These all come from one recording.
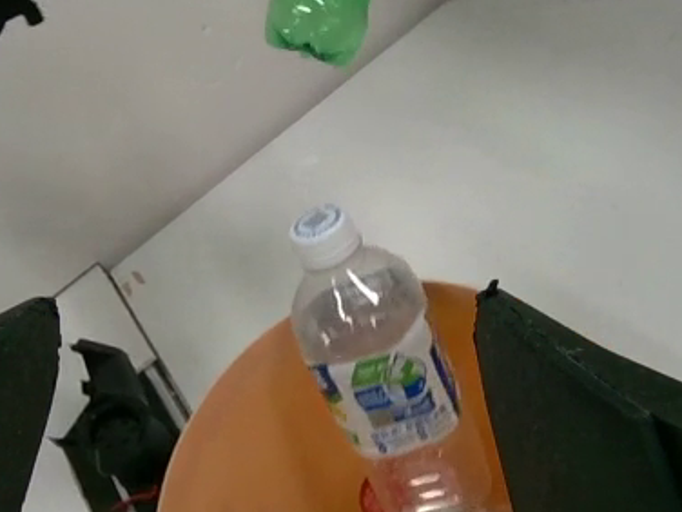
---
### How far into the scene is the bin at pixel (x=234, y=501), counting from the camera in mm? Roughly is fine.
420 millimetres

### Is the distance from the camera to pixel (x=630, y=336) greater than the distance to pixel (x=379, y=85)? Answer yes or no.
no

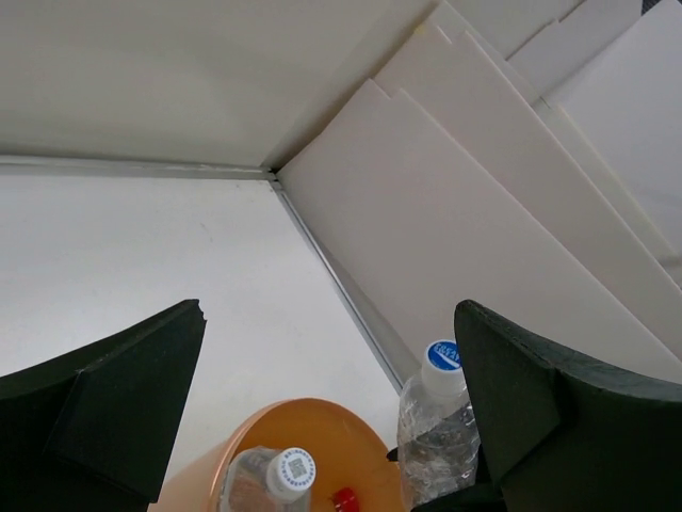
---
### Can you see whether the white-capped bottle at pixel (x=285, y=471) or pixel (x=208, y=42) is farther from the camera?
pixel (x=208, y=42)

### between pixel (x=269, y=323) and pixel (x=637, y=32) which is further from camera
pixel (x=637, y=32)

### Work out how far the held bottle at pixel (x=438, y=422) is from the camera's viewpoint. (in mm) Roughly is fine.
357 millimetres

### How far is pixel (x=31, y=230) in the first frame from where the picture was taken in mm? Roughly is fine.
812 millimetres

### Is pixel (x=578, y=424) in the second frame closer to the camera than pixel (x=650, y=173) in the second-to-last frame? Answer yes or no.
yes

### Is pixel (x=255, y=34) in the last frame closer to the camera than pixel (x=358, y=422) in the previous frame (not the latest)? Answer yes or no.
no

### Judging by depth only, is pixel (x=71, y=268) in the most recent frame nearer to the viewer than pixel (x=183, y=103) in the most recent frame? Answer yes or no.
yes

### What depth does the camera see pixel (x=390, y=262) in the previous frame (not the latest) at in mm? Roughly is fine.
344 millimetres

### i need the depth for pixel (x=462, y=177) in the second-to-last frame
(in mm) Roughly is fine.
754 millimetres

